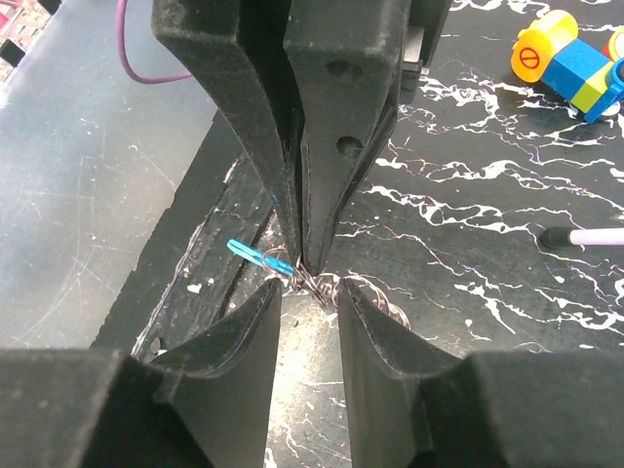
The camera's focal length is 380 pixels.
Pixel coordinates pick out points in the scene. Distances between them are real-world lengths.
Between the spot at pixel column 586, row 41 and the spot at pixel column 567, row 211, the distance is 204 millimetres.
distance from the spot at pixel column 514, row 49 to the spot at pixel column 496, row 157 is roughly 117 millimetres
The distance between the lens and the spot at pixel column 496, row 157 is 392 millimetres.
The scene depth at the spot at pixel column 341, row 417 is 343 millimetres.
